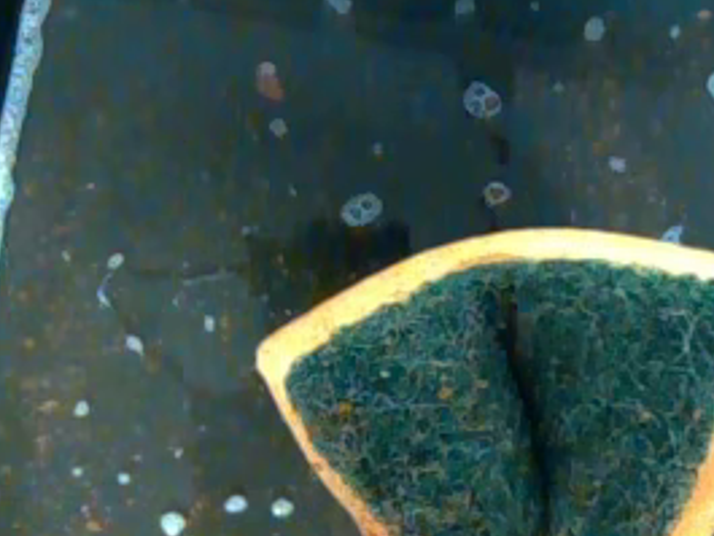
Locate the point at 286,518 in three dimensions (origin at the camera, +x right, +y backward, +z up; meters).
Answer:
(-0.012, -0.172, -0.048)

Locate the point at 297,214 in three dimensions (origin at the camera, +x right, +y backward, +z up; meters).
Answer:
(-0.010, -0.173, 0.010)

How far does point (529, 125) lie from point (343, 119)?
0.037 metres

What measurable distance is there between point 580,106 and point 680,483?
11.0 cm

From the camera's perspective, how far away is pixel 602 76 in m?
0.175

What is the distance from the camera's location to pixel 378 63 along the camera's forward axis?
0.173 metres

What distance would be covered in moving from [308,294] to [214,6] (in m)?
0.057

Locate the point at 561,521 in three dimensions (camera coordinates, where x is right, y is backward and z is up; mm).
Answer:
(19, -79, -24)

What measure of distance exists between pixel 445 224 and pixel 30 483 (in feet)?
0.291

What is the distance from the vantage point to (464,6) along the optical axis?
0.571ft

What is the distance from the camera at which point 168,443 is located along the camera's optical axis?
172mm

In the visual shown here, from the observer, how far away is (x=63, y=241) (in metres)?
0.171

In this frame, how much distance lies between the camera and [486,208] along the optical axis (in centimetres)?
17.4

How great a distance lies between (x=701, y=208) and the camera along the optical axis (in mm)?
175

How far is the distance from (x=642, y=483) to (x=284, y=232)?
105 mm

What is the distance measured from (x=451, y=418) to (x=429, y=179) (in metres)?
0.094

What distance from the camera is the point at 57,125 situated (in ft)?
0.561

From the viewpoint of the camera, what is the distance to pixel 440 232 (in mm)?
173
